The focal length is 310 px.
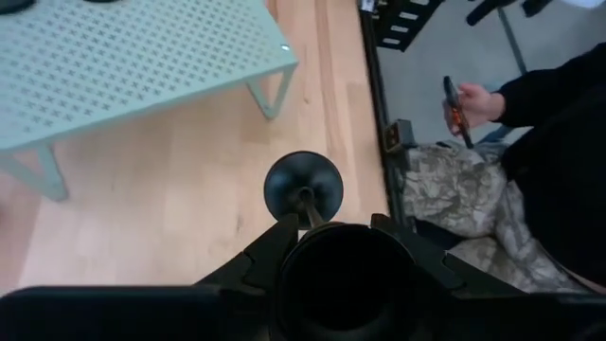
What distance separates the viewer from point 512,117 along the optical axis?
72.3 cm

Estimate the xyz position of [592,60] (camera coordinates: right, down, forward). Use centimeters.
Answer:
(59.8, -23.8, 63.5)

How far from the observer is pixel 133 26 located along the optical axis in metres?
0.337

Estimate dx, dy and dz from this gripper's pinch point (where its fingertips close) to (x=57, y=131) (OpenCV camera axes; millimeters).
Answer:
(-237, -58, 168)

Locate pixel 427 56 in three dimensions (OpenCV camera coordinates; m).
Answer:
(0.781, -0.754, 1.955)

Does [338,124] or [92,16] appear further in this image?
[338,124]

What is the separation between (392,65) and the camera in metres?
1.831

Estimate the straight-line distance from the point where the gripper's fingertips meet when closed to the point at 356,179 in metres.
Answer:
0.405

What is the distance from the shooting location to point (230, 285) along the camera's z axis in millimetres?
58

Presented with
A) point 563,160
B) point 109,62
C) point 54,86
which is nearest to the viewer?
point 54,86

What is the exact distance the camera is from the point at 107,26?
32.7 centimetres

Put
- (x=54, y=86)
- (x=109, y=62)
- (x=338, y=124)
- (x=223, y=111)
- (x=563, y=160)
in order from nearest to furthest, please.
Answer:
(x=54, y=86) → (x=109, y=62) → (x=223, y=111) → (x=338, y=124) → (x=563, y=160)

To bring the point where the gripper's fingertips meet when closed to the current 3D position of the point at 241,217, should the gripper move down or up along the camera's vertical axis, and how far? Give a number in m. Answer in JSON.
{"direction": "down", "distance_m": 0.042}

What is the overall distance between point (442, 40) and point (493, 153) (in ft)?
5.119

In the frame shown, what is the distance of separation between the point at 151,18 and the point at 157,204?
227mm

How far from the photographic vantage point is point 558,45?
2.420 m

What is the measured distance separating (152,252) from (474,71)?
88.77 inches

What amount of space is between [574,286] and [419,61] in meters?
1.568

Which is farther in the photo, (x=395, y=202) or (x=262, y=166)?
(x=395, y=202)

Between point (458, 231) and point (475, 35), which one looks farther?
point (475, 35)

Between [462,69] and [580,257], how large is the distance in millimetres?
1682

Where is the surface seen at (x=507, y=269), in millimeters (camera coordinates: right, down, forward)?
(496, 234, 745)

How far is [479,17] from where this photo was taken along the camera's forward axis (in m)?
0.687

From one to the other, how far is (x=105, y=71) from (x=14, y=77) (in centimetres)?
7.4

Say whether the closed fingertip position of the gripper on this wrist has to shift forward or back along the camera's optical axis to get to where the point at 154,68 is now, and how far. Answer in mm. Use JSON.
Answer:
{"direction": "forward", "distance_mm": 216}

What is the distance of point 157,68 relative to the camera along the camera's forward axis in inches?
12.85

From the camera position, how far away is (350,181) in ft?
1.652
